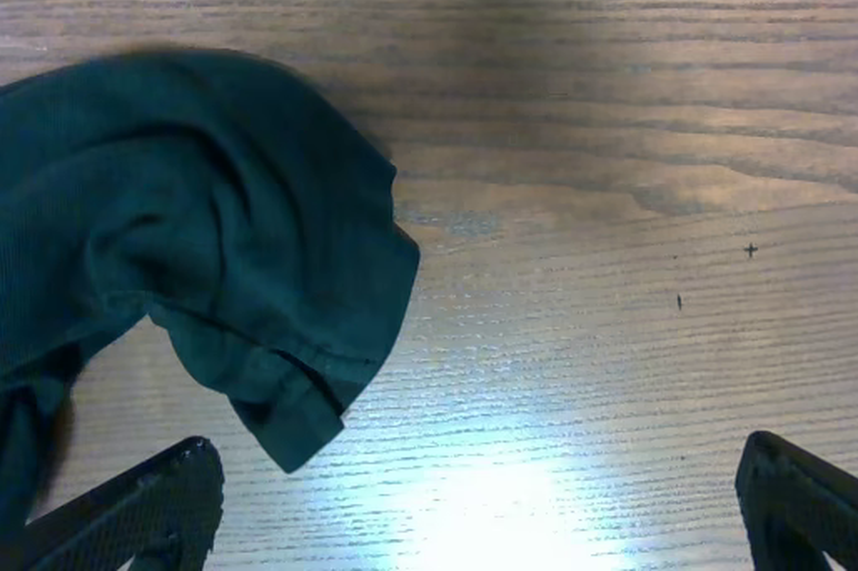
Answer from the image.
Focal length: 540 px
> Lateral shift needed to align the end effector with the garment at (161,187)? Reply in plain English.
The lateral move that lines the hand up with the garment at (161,187) is 4.1 inches to the left.
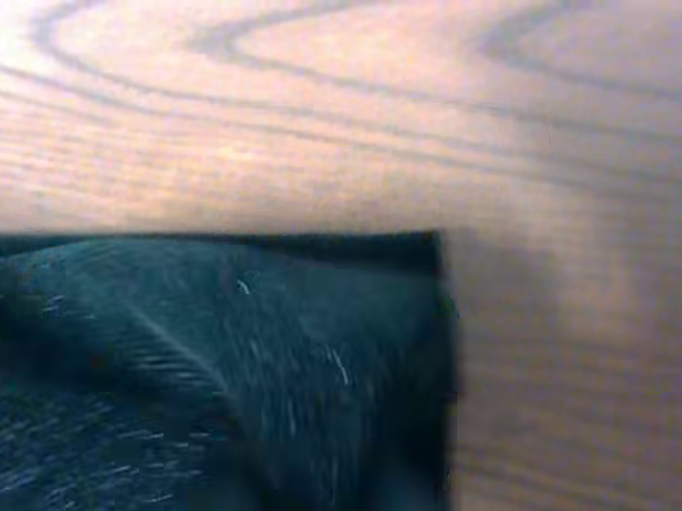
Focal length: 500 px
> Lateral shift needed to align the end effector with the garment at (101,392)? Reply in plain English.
The lateral move that lines the hand up with the garment at (101,392) is 2.9 inches to the left.
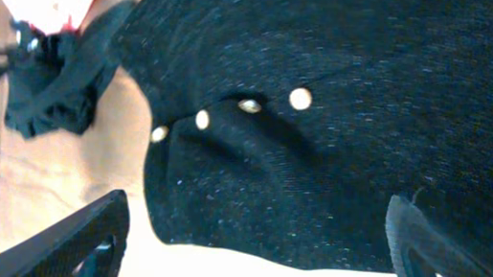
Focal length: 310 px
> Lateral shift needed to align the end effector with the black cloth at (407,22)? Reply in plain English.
The lateral move that lines the hand up with the black cloth at (407,22) is 5.4 inches to the right.
